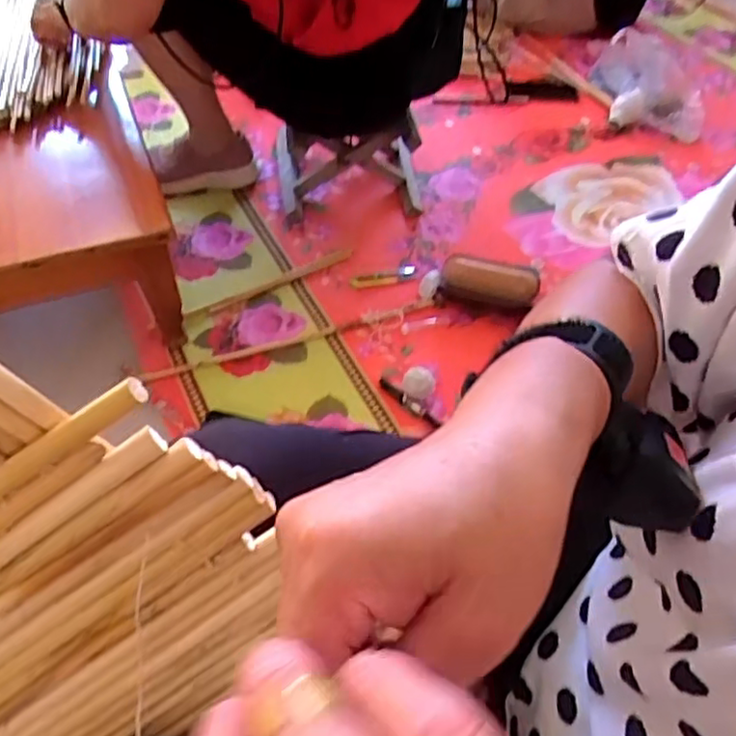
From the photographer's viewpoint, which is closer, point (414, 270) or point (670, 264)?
point (670, 264)

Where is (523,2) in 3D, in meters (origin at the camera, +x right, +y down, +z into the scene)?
(0.371, -0.873, 1.560)

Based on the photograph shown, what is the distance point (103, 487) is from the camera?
9.36 inches

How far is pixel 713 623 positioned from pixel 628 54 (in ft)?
4.687

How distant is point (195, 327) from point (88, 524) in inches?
32.59

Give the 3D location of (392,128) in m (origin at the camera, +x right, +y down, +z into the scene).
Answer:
(0.042, -0.418, 1.147)

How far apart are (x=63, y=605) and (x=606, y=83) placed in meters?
1.526

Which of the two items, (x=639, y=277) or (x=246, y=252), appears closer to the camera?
(x=639, y=277)

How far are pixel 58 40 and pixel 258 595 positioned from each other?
105.7 centimetres

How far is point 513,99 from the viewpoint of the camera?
1384 mm

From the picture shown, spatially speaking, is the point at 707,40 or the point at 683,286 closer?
the point at 683,286

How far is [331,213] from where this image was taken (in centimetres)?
122.3

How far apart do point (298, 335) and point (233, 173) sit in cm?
41.2

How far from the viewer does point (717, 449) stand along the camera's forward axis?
0.310 meters

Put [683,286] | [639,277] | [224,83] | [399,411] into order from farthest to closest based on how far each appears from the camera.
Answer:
[224,83]
[399,411]
[639,277]
[683,286]

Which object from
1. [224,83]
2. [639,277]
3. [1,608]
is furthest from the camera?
[224,83]

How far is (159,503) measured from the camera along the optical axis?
24.9 centimetres

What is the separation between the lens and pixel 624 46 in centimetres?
136.3

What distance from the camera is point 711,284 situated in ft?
0.952

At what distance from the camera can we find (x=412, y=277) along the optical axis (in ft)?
3.675

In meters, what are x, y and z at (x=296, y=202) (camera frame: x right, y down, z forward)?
(-0.136, -0.316, 1.251)

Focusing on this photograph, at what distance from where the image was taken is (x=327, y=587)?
0.561 feet

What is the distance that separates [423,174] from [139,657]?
110.9cm
